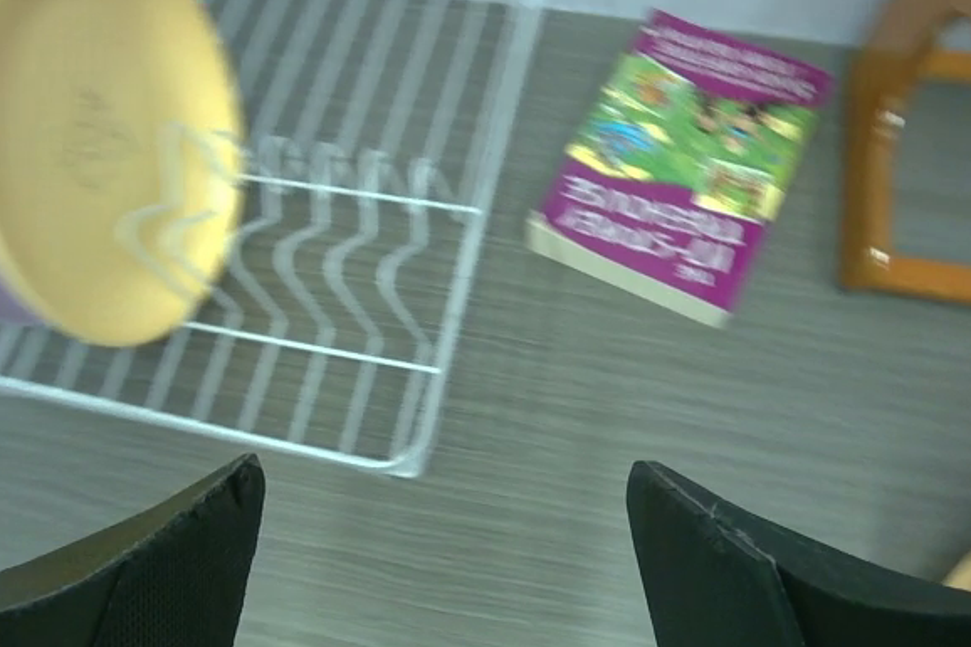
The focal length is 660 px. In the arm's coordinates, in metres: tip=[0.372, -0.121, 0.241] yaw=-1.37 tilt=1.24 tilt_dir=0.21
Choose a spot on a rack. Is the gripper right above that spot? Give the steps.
Rack: pixel (382, 91)
Where the gripper would land: (469, 576)
Offset right in the image ≈ -0.059 m
Offset up in the image ≈ 0.333 m
Image right, in the arm's axes = (cos(yaw), sin(yaw)) = (cos(-1.37), sin(-1.37)) = (0.199, -0.980)
Image up, in the arm's axes = (-sin(yaw), cos(yaw)) = (0.980, 0.199)
Move = offset right · image right + offset up · image up = -0.059 · (0.199, -0.980) + 0.333 · (0.980, 0.199) = (0.315, 0.124) m
New position = tip + move = (0.372, -0.121) + (0.315, 0.124) = (0.687, 0.003) m
Length of the move = √(0.315² + 0.124²) = 0.339 m
Lined up (within 0.02 m)? 0.339 ≥ 0.02, so no
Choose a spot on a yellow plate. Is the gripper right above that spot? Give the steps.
Yellow plate: pixel (68, 83)
Where the gripper would land: (469, 576)
Offset right in the image ≈ -0.188 m
Offset up in the image ≈ 0.217 m
Image right, in the arm's axes = (cos(yaw), sin(yaw)) = (cos(-1.37), sin(-1.37)) = (0.199, -0.980)
Image up, in the arm's axes = (-sin(yaw), cos(yaw)) = (0.980, 0.199)
Move = offset right · image right + offset up · image up = -0.188 · (0.199, -0.980) + 0.217 · (0.980, 0.199) = (0.175, 0.227) m
New position = tip + move = (0.372, -0.121) + (0.175, 0.227) = (0.547, 0.106) m
Length of the move = √(0.175² + 0.227²) = 0.287 m
Lined up (within 0.02 m)? 0.287 ≥ 0.02, so no
